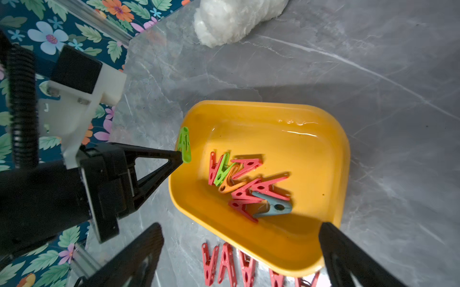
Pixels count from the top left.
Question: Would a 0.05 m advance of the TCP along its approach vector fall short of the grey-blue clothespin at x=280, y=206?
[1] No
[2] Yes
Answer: [2] Yes

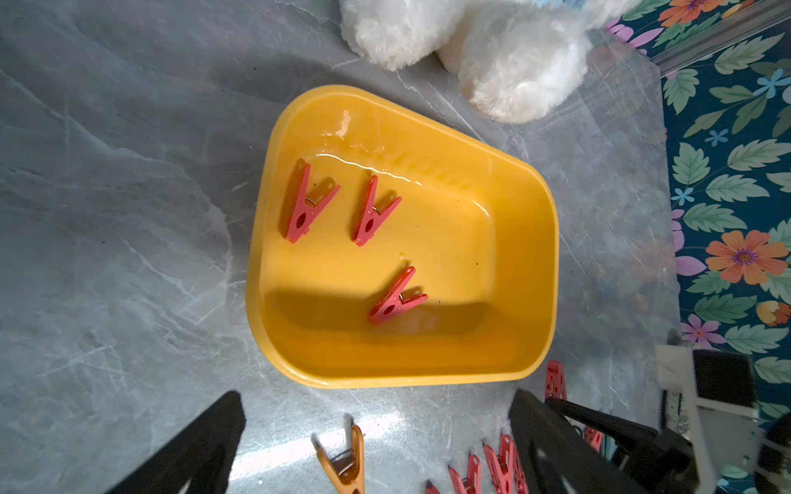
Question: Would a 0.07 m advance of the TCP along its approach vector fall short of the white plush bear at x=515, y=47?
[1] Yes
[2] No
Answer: [1] Yes

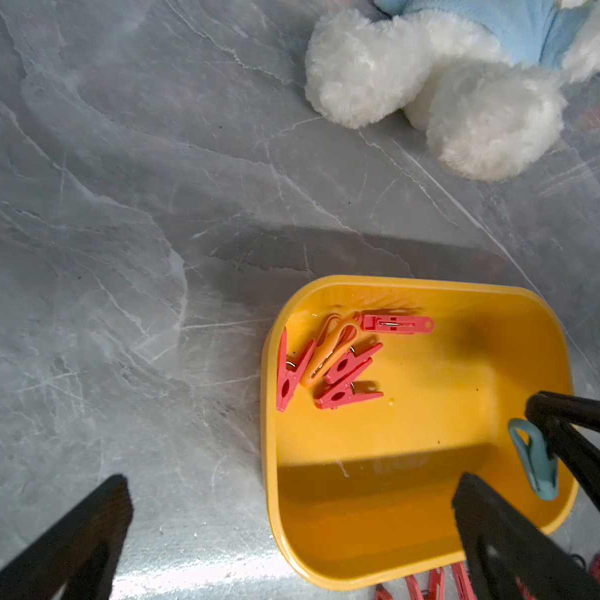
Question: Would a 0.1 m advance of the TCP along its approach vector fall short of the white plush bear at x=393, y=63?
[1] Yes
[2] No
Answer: [1] Yes

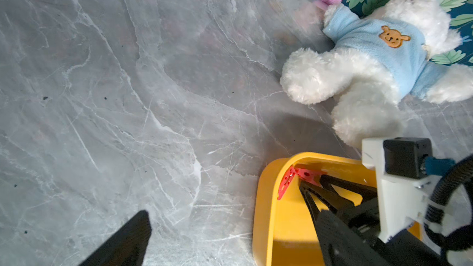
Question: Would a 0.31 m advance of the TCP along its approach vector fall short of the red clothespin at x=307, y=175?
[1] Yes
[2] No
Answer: [2] No

